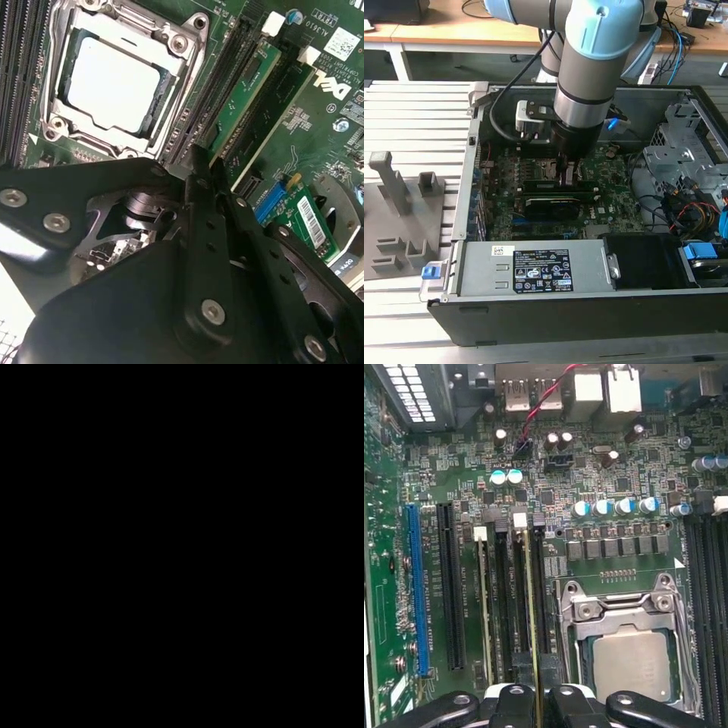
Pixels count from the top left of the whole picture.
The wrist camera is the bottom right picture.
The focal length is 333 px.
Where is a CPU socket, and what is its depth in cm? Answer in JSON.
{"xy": [628, 657], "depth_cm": 18.4}
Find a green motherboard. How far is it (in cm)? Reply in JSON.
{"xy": [616, 478], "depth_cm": 19.6}
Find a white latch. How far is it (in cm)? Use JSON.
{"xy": [520, 521], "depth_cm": 17.2}
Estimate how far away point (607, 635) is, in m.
0.18
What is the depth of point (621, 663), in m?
0.18
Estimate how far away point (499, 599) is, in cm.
18.5
